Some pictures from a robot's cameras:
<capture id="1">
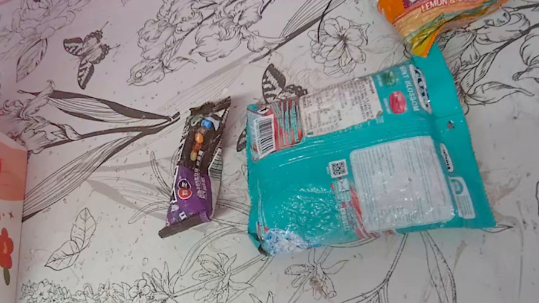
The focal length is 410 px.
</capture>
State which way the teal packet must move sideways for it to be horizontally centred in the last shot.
left

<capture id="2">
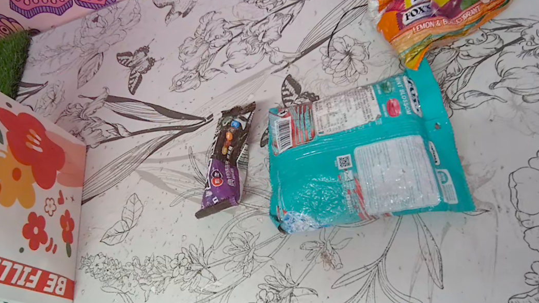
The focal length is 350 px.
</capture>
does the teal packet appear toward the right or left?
right

